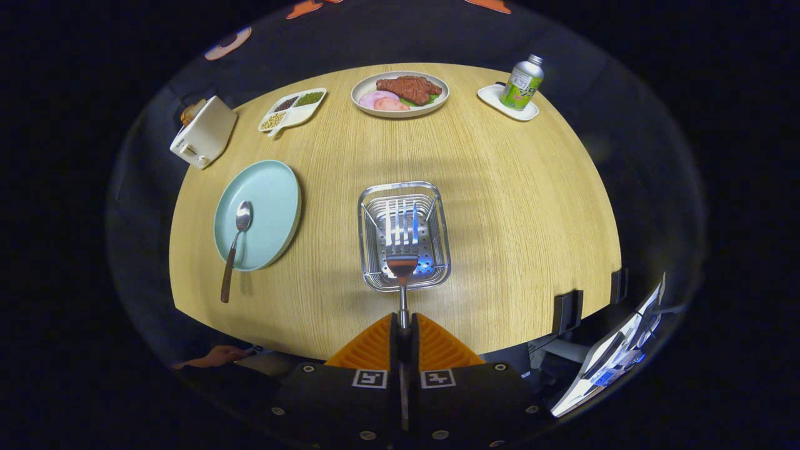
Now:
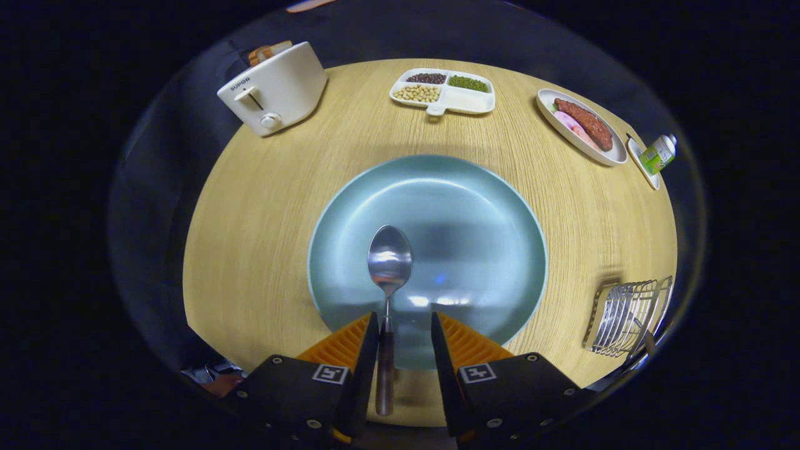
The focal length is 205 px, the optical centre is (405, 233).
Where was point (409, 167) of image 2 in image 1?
[250, 172]
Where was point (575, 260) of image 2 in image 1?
[348, 198]
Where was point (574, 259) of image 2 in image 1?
[346, 198]
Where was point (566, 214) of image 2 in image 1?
[343, 169]
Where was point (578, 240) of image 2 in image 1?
[352, 184]
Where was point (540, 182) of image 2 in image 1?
[327, 155]
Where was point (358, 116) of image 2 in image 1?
[245, 145]
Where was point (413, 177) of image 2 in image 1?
[254, 176]
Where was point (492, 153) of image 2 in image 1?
[301, 147]
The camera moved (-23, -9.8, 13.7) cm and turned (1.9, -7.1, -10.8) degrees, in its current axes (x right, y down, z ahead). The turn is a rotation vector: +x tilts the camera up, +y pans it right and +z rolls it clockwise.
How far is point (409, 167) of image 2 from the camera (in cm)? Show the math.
In image 1: (250, 172)
Lens distortion: too large to triangulate
Depth by eye: about 19.1 cm
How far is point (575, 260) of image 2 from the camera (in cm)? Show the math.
In image 1: (348, 198)
Lens distortion: too large to triangulate
Depth by eye: about 17.0 cm
